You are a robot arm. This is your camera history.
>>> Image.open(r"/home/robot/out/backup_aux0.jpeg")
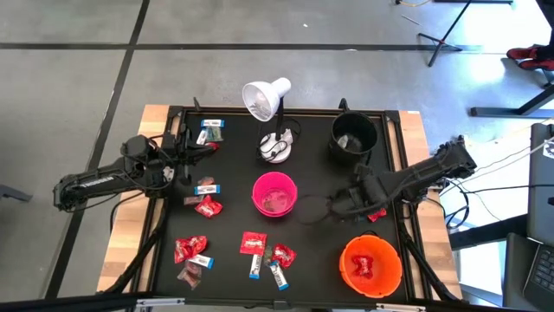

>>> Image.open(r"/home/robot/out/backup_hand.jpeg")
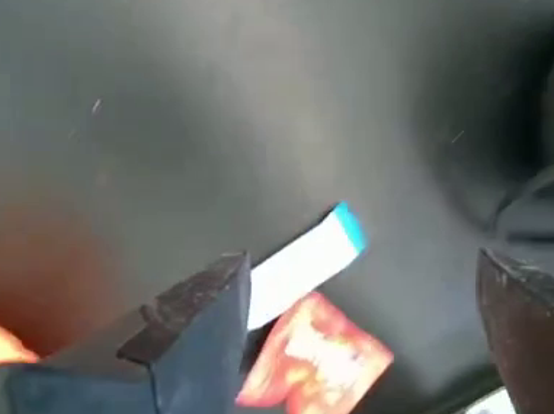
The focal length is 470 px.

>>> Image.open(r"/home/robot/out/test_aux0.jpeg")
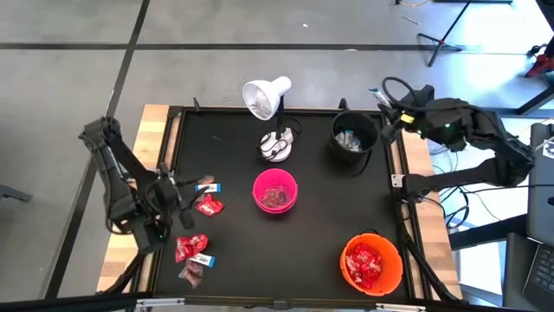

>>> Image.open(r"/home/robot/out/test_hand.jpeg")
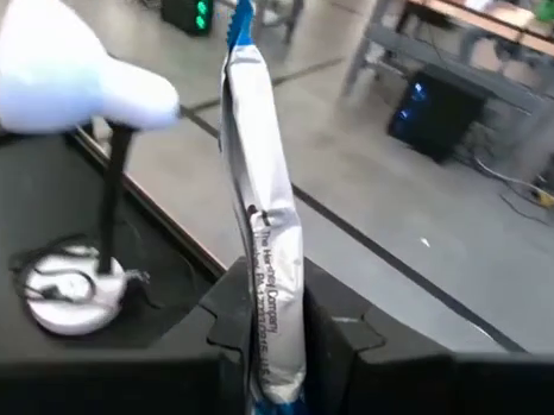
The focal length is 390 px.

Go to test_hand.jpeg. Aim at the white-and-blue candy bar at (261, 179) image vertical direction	up
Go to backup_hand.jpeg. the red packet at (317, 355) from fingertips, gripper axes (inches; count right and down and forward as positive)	[-1, +6, +6]
